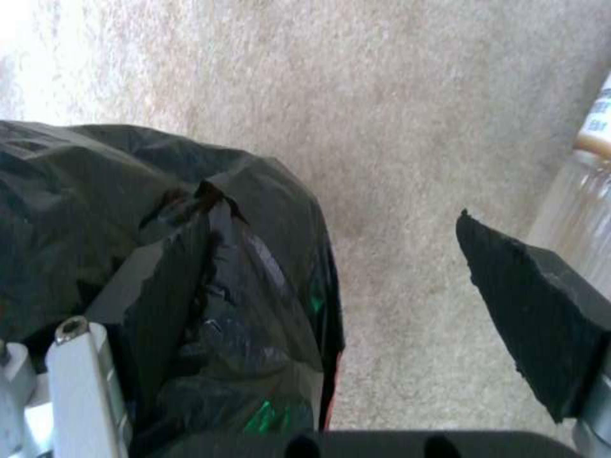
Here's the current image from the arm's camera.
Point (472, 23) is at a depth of 25.1 cm.
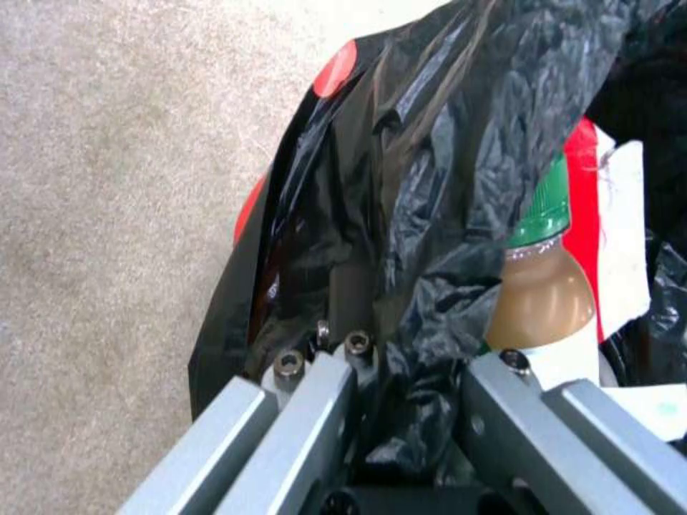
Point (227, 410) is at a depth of 8.3 cm.
